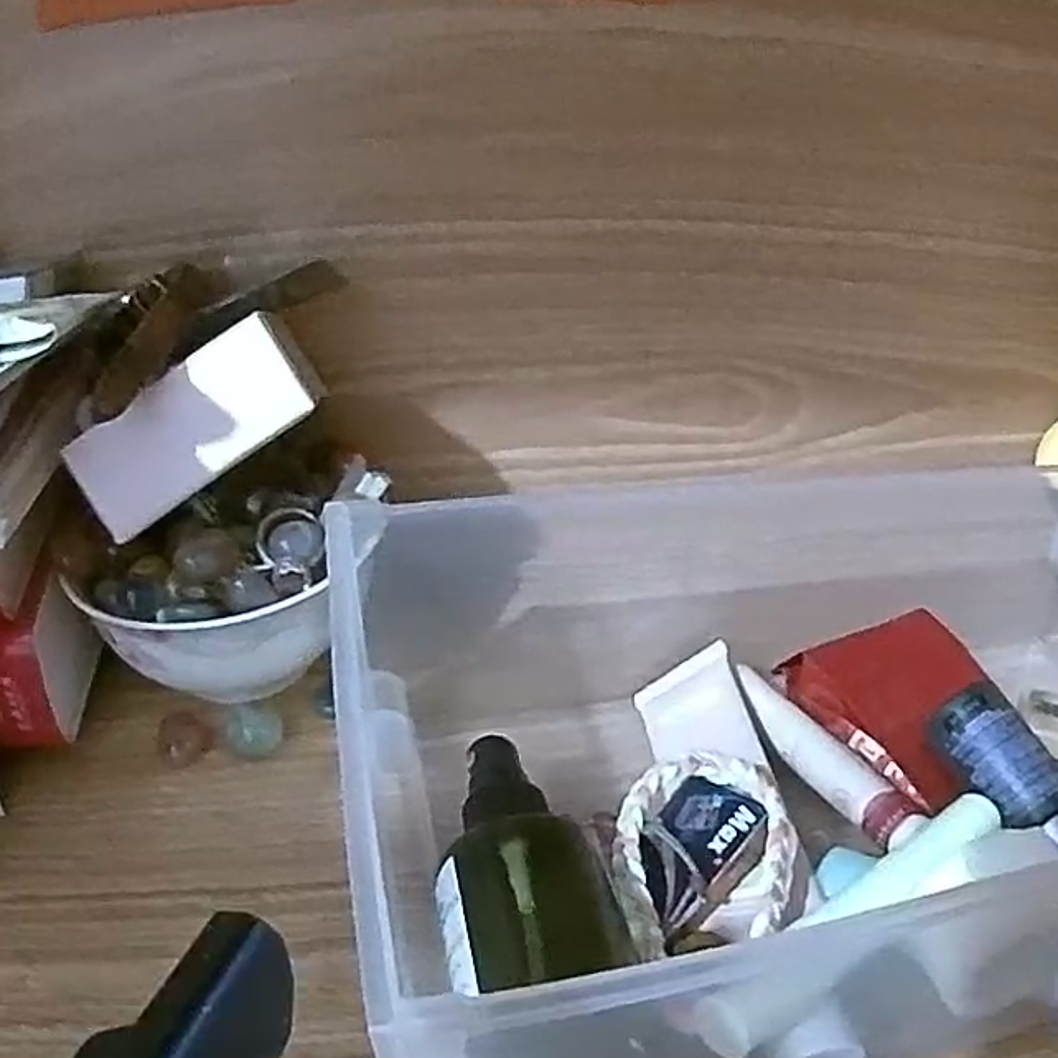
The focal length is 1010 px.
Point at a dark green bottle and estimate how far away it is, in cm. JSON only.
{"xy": [523, 882], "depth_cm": 20.8}
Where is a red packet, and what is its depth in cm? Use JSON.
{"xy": [885, 676], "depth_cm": 30.2}
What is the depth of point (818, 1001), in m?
0.18
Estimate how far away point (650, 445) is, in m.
0.38
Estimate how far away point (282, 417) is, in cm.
26.4
